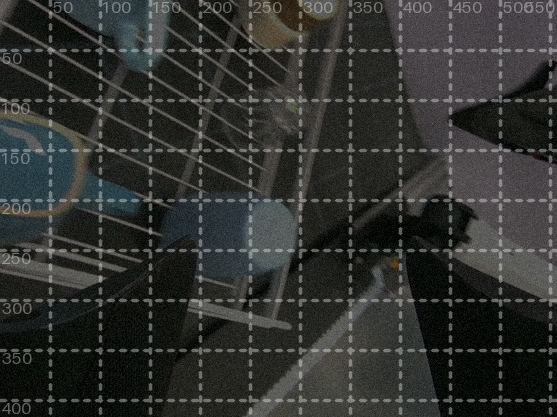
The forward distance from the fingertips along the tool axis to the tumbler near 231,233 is 71 millimetres.
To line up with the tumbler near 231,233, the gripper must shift left.
